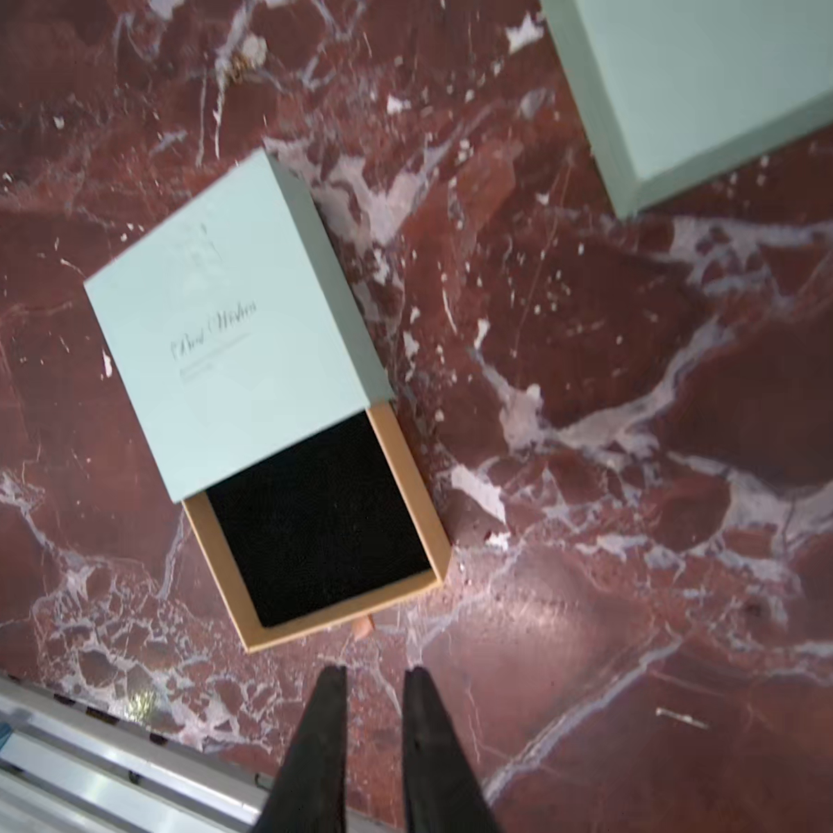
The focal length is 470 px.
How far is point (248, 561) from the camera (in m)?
0.199
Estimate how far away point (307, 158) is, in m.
0.197
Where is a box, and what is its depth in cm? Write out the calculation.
Position in the image: (239, 339)
Edges: (182, 208), (354, 617)
Span in the image = √((354 − 182)² + (617 − 208)²) = 444 px
Physical span ≈ 15.8 cm
Depth = focal length × physical span / span in the image = 470 × 15.8 / 444 = 16.7 cm
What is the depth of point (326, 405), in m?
0.166
